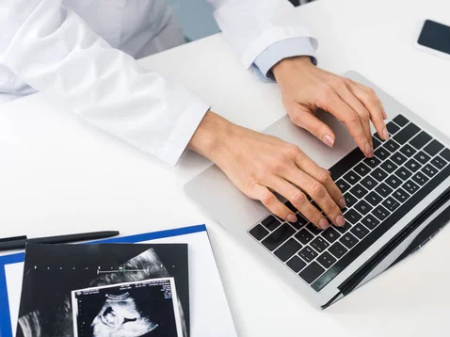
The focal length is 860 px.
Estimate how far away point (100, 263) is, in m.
0.89
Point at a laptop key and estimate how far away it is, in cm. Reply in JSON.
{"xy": [279, 236], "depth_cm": 94.7}
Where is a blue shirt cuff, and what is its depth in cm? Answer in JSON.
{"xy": [281, 55], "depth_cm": 111.2}
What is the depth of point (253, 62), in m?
1.12
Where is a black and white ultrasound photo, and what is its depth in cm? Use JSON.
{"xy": [125, 316], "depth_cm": 86.1}
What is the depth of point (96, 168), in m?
1.00
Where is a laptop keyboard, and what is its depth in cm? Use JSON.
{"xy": [363, 201], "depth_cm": 98.6}
